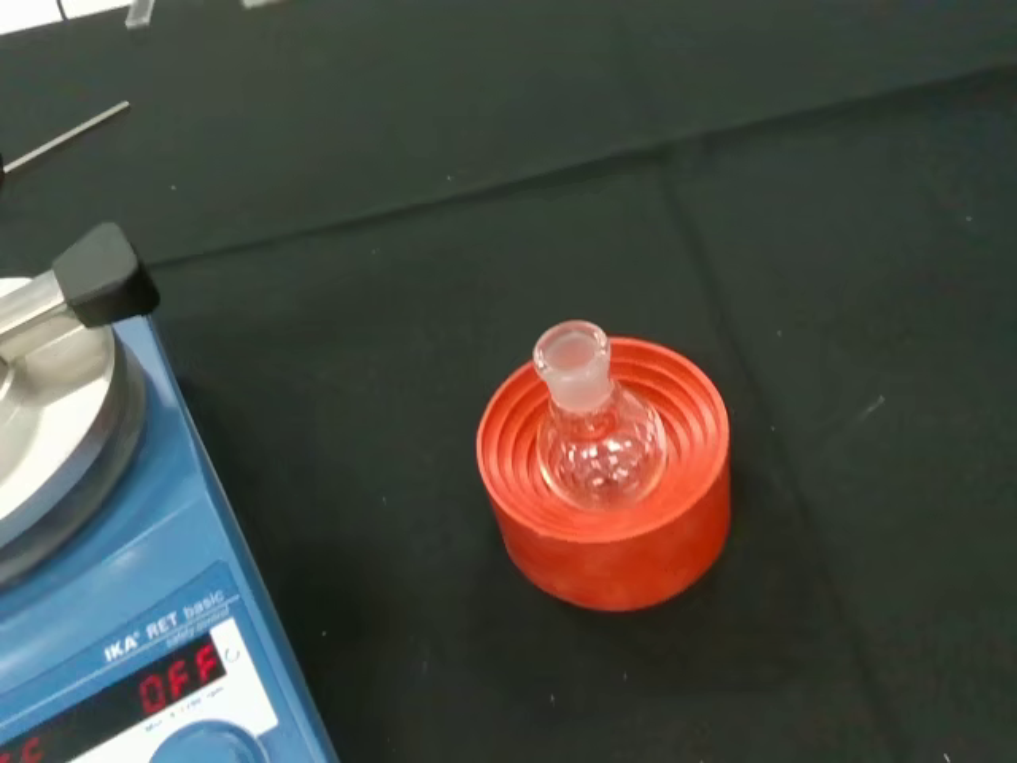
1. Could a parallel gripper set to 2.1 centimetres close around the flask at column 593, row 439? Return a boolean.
False
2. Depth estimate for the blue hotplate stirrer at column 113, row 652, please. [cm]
33.2 centimetres.
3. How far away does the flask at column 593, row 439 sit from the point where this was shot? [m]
0.348 metres.
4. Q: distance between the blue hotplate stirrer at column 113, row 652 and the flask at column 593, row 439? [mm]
180 millimetres.
